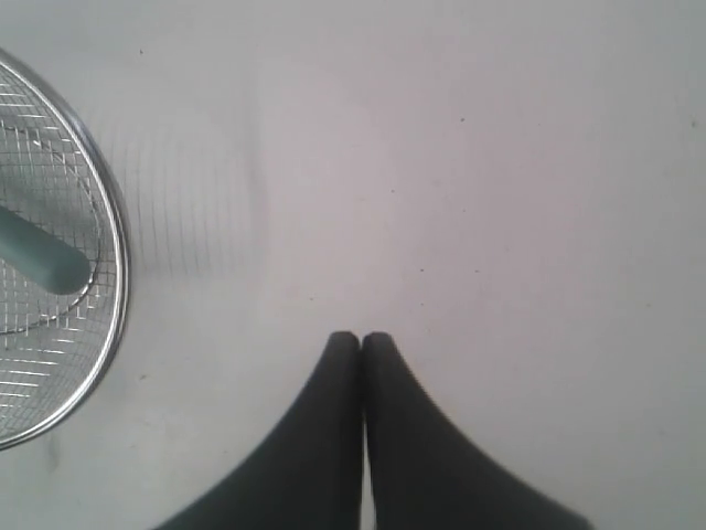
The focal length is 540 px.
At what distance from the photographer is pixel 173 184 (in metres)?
0.282

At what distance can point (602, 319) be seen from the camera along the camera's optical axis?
0.267 m

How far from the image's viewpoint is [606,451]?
0.915 feet

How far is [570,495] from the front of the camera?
0.285 m

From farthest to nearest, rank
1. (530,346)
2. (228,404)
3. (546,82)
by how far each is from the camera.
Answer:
(228,404) → (530,346) → (546,82)

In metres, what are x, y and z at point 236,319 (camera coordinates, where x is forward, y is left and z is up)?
(0.291, 0.061, -0.042)

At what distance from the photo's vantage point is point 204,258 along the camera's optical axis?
0.287 meters

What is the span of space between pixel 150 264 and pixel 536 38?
0.222 metres

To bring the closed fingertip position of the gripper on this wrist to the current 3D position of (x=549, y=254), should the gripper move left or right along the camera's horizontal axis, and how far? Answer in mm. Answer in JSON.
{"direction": "right", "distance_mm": 94}

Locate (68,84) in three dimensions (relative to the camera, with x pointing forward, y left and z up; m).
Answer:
(0.278, 0.143, 0.079)

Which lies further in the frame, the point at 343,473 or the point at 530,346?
the point at 530,346

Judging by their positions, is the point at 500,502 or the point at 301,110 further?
the point at 301,110

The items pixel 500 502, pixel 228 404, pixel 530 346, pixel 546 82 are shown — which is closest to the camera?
pixel 500 502

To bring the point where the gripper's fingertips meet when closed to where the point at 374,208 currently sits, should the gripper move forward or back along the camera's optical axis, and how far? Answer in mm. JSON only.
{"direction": "forward", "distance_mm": 150}

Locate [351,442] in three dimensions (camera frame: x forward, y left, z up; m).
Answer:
(0.082, 0.000, -0.030)

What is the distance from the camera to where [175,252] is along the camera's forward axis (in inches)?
11.36

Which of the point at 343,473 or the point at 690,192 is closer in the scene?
the point at 343,473

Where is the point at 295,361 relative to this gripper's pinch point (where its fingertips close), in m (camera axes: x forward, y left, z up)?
(0.171, 0.032, -0.031)

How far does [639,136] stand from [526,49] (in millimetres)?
65

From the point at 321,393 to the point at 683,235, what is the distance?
231 mm

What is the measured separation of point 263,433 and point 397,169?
16.2 cm

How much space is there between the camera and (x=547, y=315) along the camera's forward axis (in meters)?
0.270

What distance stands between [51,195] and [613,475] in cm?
32.4

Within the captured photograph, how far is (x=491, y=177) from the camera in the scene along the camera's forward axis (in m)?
0.261

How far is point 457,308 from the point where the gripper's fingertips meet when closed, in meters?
0.163

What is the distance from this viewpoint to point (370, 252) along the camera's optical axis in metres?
0.275

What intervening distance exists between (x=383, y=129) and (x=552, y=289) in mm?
114
